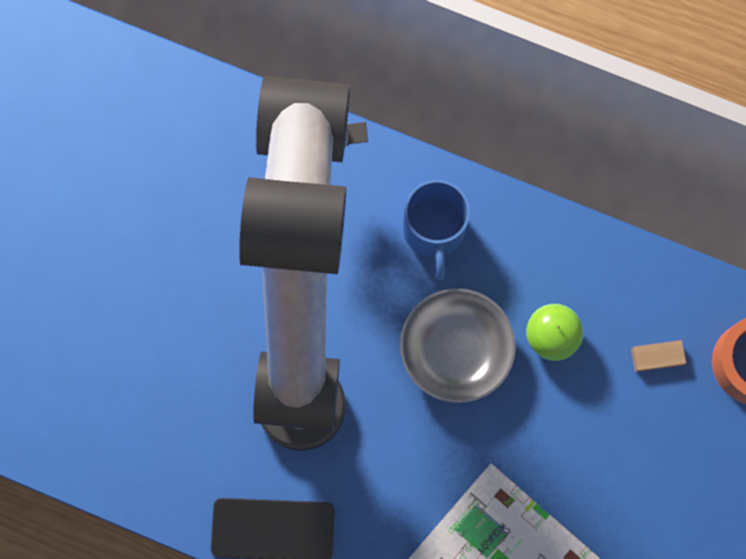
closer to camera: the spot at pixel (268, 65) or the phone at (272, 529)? The phone at (272, 529)
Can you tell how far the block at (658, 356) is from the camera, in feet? 5.9 feet
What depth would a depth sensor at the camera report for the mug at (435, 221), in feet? 6.0 feet
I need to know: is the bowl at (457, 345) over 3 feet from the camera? Yes
